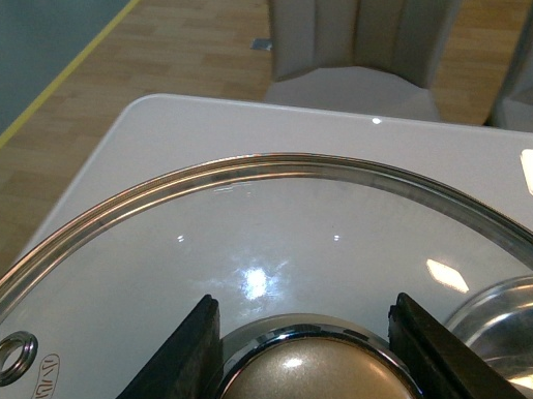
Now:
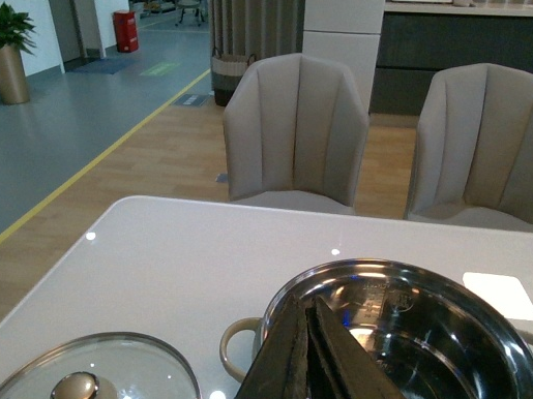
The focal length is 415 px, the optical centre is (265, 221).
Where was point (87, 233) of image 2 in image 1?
[96, 153]
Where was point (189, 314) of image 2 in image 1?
hidden
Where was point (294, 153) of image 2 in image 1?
[357, 16]
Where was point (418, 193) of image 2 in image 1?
[522, 72]
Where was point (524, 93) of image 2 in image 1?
out of view
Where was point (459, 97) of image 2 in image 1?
out of view
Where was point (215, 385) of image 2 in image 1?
out of view
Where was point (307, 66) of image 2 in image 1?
out of view
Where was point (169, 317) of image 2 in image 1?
hidden
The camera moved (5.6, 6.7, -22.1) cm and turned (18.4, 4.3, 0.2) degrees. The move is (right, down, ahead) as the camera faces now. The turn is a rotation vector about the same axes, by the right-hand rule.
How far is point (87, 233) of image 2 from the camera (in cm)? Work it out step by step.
In image 1: (96, 153)
Lens distortion: small
With the camera's turn undone = (96, 153) rotated by (-18.4, -4.3, -0.2) degrees = (58, 288)
Parallax in y = 288 − 233 = 55 px
Pixels from centre = 288 − 221 = 67 px
Depth = (focal length × move down − pixels from centre × move ahead) ÷ parallax = (415 × 6.7 − 67 × (-22.1)) ÷ 55 = (2780.5 − (-1480.7)) ÷ 55 = 4261.2 ÷ 55 = 77.5 cm
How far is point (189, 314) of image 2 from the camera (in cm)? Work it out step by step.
In image 1: hidden, so can't triangulate
Depth by eye ≈ 59.5 cm
